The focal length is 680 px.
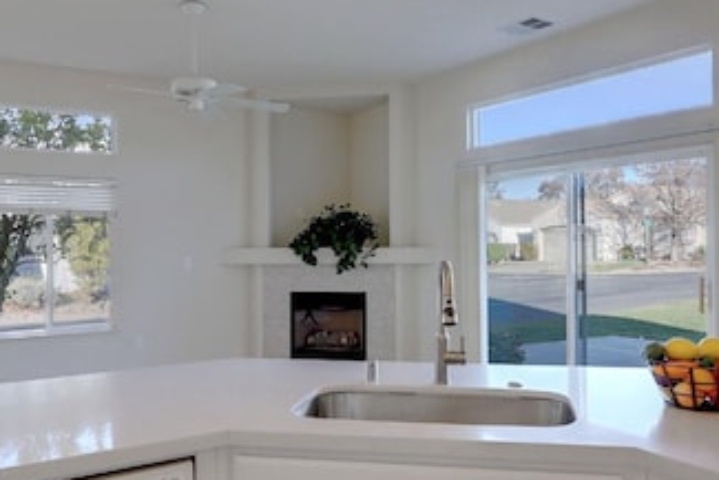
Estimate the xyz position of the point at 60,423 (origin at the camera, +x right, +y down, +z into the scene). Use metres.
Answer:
(-0.71, 0.44, 1.71)

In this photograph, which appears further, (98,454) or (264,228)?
(264,228)

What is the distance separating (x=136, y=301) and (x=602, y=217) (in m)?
4.10

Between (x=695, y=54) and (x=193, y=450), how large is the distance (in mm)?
3958

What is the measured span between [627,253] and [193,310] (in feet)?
13.0

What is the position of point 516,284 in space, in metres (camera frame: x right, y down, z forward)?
(1.34, 0.37, 5.70)

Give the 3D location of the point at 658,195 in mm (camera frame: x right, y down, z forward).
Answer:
(2047, -302, 4540)

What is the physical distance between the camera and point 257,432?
1.61 m

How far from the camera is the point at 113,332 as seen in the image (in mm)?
6240

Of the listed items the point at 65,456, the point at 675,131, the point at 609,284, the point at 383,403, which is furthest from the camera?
the point at 609,284

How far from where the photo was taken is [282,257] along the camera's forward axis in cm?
656

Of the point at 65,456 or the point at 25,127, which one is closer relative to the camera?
the point at 65,456

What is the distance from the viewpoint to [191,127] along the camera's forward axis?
258 inches

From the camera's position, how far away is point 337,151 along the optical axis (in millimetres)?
7372

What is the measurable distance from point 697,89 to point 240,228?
4.31 meters

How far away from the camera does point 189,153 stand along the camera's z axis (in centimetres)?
657

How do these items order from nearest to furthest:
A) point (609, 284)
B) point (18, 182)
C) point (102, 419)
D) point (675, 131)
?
1. point (102, 419)
2. point (675, 131)
3. point (609, 284)
4. point (18, 182)

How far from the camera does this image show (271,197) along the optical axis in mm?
6836

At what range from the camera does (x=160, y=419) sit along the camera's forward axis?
1735 mm

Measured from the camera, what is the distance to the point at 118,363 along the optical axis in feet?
20.6

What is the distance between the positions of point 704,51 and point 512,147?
168 cm

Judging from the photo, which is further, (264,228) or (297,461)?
(264,228)

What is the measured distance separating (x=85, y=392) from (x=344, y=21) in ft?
11.0
